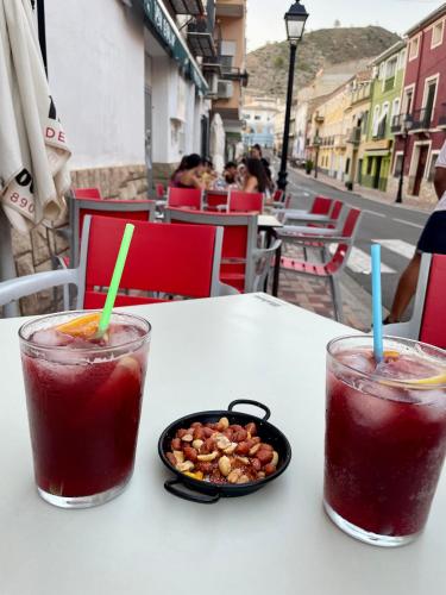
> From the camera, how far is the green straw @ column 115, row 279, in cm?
50.8
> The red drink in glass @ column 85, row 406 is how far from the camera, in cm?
46.3
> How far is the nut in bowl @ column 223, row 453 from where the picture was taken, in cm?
50.7
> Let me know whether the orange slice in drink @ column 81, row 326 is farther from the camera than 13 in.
yes
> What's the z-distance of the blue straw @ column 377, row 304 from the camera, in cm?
49.6
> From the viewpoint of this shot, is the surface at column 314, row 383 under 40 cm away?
no
